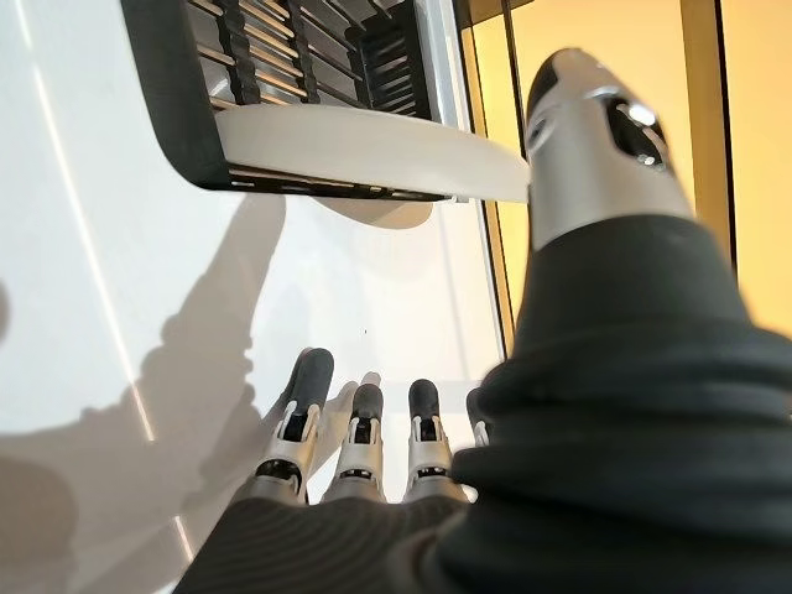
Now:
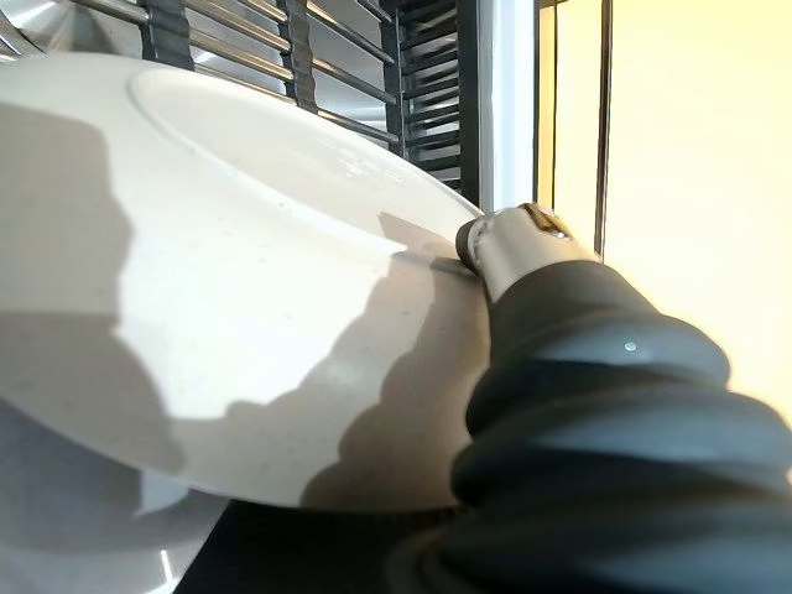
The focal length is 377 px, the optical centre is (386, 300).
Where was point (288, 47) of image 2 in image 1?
[299, 75]
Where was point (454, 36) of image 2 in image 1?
[404, 59]
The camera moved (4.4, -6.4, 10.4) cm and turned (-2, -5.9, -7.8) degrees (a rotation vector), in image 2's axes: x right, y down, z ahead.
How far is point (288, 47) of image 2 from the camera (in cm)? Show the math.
Match in image 1: (299, 75)
Lens distortion: small
With the camera's turn undone = (299, 75) rotated by (2, 5.9, 7.8) degrees = (370, 53)
Shift in x = 370 - 288 = 82 px
Pixels from centre = 370 - 386 = -16 px
Depth = (focal length * move right - pixels from centre * move ahead) / shift = (377 * 4.4 - (-16) * 10.4) / 82 = (1658.8 - (-166.4)) / 82 = 1825.2 / 82 = 22.3 cm
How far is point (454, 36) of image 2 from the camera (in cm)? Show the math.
Match in image 1: (404, 59)
Lens distortion: small
With the camera's turn undone = (404, 59) rotated by (2, 5.9, 7.8) degrees = (479, 44)
Shift in x = 479 - 454 = 25 px
Pixels from centre = 479 - 386 = 93 px
Depth = (focal length * move right - pixels from centre * move ahead) / shift = (377 * 4.4 - 93 * 10.4) / 25 = (1658.8 - 967.2) / 25 = 691.6 / 25 = 27.7 cm
